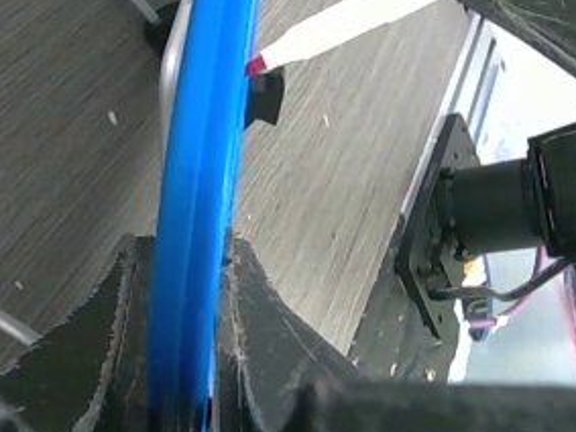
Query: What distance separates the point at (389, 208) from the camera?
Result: roughly 0.528 metres
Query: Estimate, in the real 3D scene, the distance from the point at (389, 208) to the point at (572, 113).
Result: roughly 0.413 metres
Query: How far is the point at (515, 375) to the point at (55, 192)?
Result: roughly 0.527 metres
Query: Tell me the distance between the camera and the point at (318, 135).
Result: roughly 0.455 metres
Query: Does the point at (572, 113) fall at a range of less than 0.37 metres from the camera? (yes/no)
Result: no
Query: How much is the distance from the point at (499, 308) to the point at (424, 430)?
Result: roughly 0.624 metres
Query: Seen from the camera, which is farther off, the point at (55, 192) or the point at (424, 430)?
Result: the point at (55, 192)
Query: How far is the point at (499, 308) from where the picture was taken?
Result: roughly 0.637 metres
